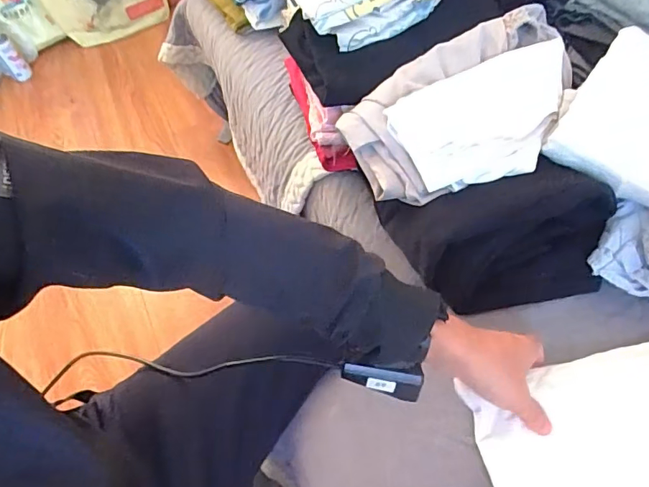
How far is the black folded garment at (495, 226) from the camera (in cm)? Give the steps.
Endpoints: (406, 258), (617, 202)
Actual size ≈ 23.8 cm
Size in pixels = √((617 − 406)² + (258 − 202)²) = 218 px
Focal length ≈ 480 px
Depth = focal length × actual size / size in pixels = 480 × 23.8 / 218 = 52.4 cm
